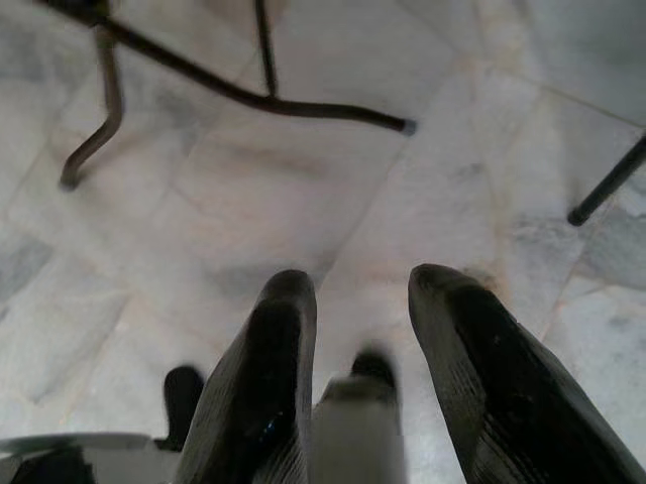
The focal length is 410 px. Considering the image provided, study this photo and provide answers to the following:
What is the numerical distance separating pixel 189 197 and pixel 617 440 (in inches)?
27.94

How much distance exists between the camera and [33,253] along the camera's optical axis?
73.4 cm

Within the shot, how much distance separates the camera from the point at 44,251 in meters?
0.731

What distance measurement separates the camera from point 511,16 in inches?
26.98

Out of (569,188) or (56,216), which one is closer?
(569,188)

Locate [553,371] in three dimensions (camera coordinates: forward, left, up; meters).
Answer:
(0.065, -0.037, -0.021)

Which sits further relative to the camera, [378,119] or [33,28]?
[33,28]

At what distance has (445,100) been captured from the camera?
67.3cm

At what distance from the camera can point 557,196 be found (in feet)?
2.052

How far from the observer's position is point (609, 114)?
63.6 cm

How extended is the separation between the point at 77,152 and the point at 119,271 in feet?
0.675

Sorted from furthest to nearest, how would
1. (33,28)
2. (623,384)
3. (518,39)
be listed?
(33,28) → (518,39) → (623,384)

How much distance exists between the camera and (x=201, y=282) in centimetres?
67.4

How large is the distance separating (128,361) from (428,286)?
70.4 cm

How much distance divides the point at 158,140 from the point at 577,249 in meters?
0.721

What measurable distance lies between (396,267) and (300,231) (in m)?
0.164

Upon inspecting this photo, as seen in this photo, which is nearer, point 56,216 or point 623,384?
point 623,384

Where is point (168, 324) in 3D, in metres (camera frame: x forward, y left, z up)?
(0.670, 0.255, -0.138)

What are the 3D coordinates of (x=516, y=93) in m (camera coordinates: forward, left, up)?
(0.659, -0.314, 0.240)

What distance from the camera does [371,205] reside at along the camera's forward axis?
65.8 cm

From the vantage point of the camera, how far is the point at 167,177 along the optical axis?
0.719 m

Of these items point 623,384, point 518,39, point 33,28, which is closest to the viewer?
point 623,384

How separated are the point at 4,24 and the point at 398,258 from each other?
3.189 ft
